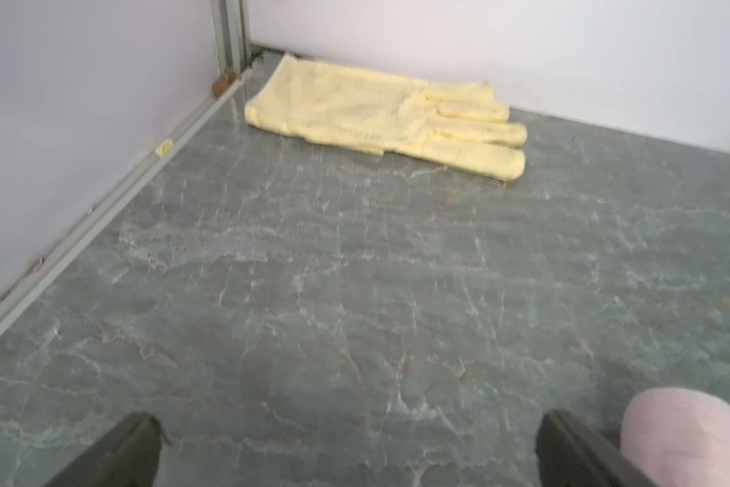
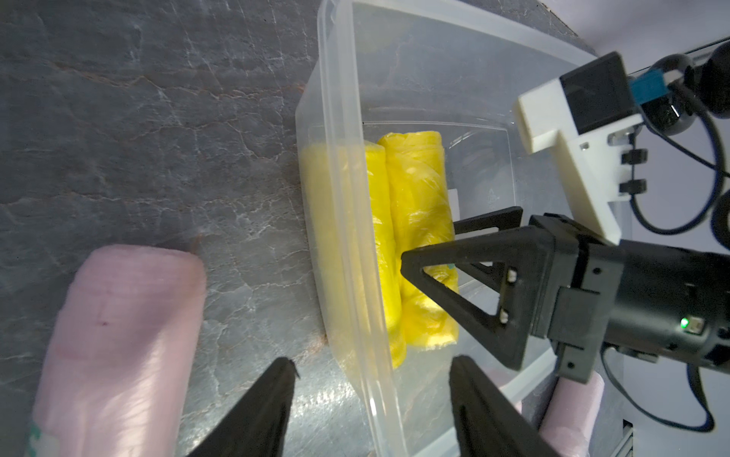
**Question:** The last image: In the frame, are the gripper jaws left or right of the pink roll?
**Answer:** left

